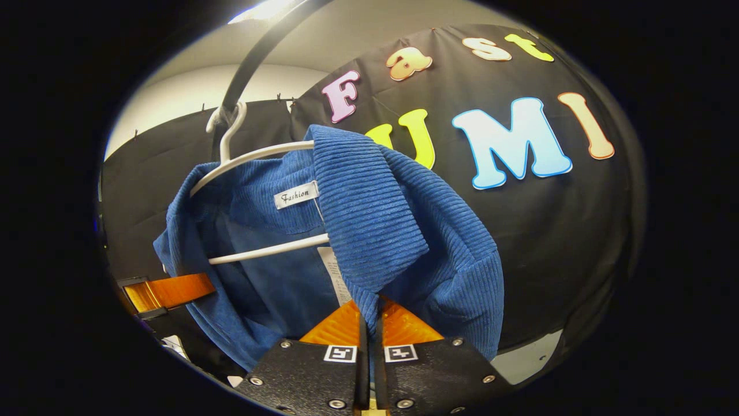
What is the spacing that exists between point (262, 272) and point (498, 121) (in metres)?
0.718

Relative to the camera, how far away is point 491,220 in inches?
20.20

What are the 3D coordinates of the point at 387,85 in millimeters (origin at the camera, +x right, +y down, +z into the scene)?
(69, -626, 621)

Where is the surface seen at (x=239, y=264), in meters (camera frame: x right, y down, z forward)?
(-0.150, 0.067, 0.164)

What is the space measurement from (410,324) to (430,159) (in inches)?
24.72

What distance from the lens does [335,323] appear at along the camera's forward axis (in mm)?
91

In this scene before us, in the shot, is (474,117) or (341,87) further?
(341,87)

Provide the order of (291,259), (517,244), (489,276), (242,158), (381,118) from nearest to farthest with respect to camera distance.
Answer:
(489,276)
(242,158)
(291,259)
(517,244)
(381,118)

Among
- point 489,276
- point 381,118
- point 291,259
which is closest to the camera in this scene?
point 489,276

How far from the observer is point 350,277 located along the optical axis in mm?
102

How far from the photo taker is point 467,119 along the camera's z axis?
19.02 inches

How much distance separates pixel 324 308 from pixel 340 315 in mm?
94

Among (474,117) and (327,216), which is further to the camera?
(474,117)

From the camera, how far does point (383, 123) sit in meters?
0.693

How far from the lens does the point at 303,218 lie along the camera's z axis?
157mm

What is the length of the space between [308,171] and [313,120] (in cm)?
101.7

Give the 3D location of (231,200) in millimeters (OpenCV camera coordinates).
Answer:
(-151, -14, 158)

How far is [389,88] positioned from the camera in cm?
62.0

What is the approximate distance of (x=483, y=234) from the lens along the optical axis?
10.5cm

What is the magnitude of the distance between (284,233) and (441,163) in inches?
22.83

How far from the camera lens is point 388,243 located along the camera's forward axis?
0.101 m

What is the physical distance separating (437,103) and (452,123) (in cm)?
11.0

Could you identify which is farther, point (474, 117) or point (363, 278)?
point (474, 117)
